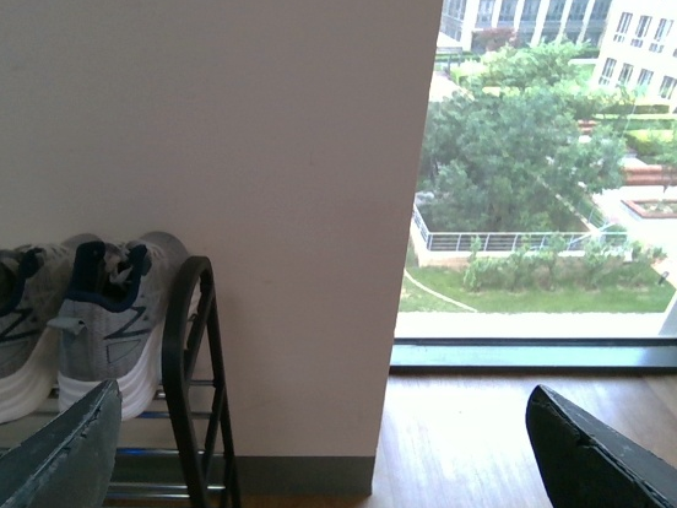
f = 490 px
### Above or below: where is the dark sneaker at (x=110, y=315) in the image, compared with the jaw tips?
Above

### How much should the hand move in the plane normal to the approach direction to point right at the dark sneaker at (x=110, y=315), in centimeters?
Left by 15.3 centimeters and down by 15.3 centimeters

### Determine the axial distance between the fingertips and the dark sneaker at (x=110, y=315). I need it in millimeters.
262 millimeters

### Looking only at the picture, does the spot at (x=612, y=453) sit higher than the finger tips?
No

